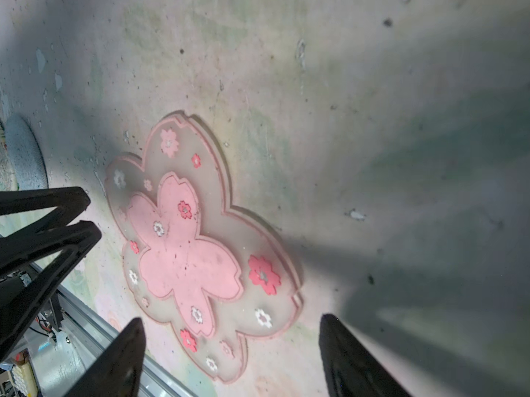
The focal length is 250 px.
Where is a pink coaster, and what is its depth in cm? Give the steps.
Location: (212, 280)
Endpoints: (133, 156), (249, 337)
Apparent size = √((249 − 133)² + (337 − 156)²) = 215 px
True size ≈ 12.3 cm
Distance from the camera = focal length × true size ÷ apparent size = 250 × 12.3 ÷ 215 = 14.3 cm
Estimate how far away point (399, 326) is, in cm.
8.7
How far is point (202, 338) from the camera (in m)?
0.161
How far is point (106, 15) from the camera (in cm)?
14.8
